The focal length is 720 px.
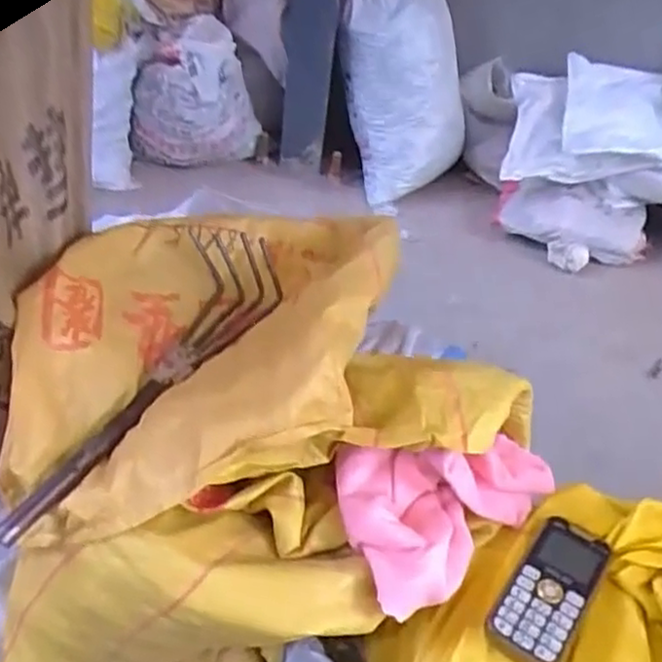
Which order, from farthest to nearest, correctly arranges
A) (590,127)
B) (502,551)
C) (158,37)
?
(590,127) > (158,37) > (502,551)

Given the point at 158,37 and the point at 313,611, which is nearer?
the point at 313,611

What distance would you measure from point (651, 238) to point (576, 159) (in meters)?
0.31

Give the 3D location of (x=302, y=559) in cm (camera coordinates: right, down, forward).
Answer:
(-2.2, 17.3, 54.9)

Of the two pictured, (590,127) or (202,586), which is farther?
(590,127)

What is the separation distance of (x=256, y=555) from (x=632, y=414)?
50.41 inches

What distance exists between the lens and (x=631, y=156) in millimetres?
1827

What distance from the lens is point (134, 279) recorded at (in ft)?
2.15

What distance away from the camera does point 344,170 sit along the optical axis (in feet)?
6.49

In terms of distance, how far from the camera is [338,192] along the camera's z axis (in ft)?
6.62

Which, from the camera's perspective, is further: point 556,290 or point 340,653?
point 556,290

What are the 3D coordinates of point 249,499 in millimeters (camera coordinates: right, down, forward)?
(-63, 130, 558)

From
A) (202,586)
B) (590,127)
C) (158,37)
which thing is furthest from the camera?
(590,127)

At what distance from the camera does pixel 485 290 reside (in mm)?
1775

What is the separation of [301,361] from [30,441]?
0.696ft

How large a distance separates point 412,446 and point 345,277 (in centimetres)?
15.2

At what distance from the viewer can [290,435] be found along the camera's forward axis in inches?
19.60

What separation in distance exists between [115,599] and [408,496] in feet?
0.77

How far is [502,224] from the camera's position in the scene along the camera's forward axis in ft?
6.14

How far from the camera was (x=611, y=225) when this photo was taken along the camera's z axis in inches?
75.42

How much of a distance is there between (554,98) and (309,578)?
1.95m

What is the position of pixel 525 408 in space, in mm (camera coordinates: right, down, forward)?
(161, 64, 601)

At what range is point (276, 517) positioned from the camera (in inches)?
21.99
